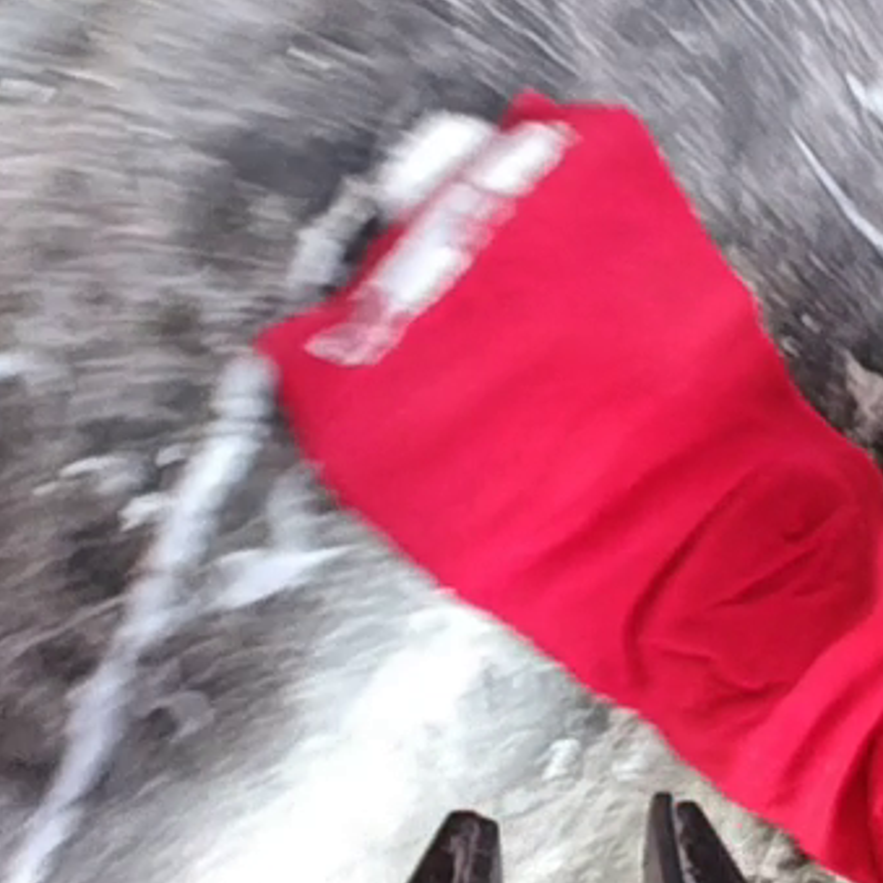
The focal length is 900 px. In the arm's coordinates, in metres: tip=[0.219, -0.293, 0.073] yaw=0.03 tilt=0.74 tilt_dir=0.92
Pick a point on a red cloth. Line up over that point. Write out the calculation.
Red cloth: pixel (566, 418)
Going straight down, the gripper lands at: (388, 714)
Offset right in the picture ~ 0.030 m
Offset up in the picture ~ 0.052 m
Picture right, in the arm's axes = (cos(yaw), sin(yaw)) = (cos(0.03), sin(0.03)) = (1.000, 0.030)
Picture up, in the arm's axes = (-sin(yaw), cos(yaw)) = (-0.030, 1.000)
Move = offset right * picture right + offset up * picture up = 0.030 * (1.000, 0.030) + 0.052 * (-0.030, 1.000) = (0.028, 0.053) m
Target = tip + move = (0.219, -0.293) + (0.028, 0.053) = (0.247, -0.240) m
Distance to move = sqrt(0.028**2 + 0.053**2) = 0.060 m
Lined up before moving (within 0.02 m)? 0.060 >= 0.02, so no
